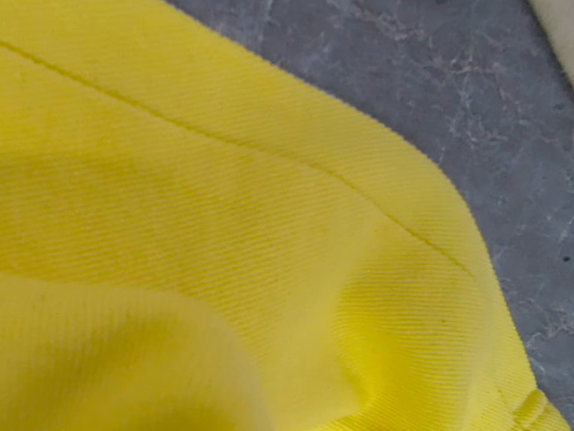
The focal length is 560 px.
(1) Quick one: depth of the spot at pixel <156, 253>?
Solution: Roughly 11.0 centimeters
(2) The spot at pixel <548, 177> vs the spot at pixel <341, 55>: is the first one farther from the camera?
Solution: Yep
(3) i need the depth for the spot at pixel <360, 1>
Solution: Roughly 16.0 centimeters
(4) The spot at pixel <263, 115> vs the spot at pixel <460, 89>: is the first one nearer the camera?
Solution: Yep
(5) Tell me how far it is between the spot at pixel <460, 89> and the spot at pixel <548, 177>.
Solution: Roughly 5.5 centimeters
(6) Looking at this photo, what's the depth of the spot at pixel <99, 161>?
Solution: Roughly 10.6 centimeters
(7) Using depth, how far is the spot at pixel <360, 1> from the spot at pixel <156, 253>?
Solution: Roughly 8.6 centimeters
